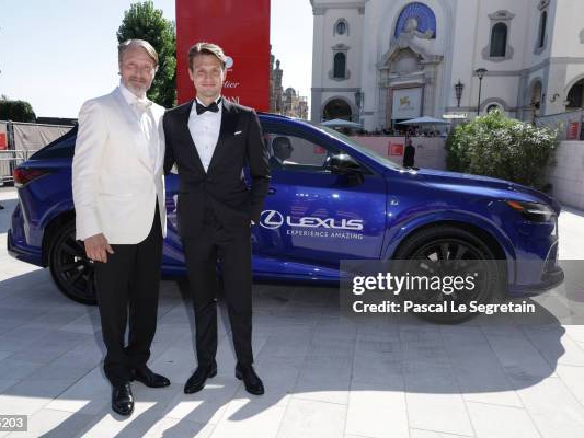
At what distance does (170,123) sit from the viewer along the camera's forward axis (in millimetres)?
2626

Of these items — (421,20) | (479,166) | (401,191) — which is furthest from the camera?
(421,20)

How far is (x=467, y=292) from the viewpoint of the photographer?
3897 mm

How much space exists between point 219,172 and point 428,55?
3700 cm

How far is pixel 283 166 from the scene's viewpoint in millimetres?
3892

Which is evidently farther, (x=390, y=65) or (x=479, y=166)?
(x=390, y=65)

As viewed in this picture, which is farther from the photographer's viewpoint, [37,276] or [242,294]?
[37,276]

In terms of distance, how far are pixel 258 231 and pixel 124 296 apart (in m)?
1.44

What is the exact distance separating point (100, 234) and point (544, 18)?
36061 millimetres

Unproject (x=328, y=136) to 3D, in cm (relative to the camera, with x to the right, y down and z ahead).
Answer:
(31, -71, 396)

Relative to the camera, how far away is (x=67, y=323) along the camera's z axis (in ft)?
12.6

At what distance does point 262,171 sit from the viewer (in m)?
2.63

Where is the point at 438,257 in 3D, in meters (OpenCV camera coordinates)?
(1.21, 0.32, 3.85)

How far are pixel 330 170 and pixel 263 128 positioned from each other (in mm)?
702

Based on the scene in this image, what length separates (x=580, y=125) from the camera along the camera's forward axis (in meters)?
15.0

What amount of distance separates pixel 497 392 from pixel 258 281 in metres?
1.98

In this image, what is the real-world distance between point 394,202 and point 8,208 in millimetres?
9071

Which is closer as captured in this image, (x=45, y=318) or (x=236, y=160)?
(x=236, y=160)

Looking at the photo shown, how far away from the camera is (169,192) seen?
12.7 ft

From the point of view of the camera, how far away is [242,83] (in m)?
8.11

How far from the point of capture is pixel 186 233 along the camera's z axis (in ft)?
8.76

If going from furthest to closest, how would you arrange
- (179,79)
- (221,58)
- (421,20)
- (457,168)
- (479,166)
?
(421,20) → (457,168) → (479,166) → (179,79) → (221,58)

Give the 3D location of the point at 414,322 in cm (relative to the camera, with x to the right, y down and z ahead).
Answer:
(108, 91, 408)
